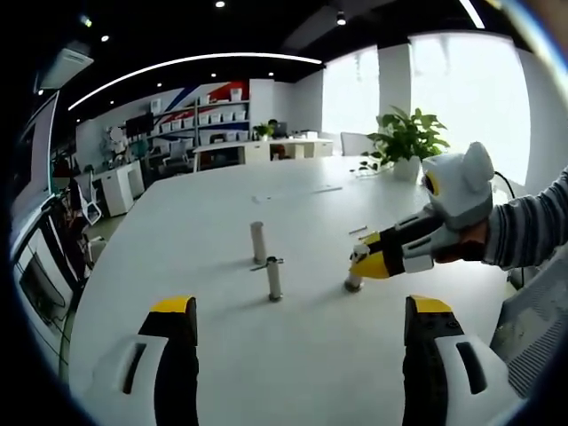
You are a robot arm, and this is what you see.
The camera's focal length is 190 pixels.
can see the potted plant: Yes.
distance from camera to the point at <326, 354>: 6 in.
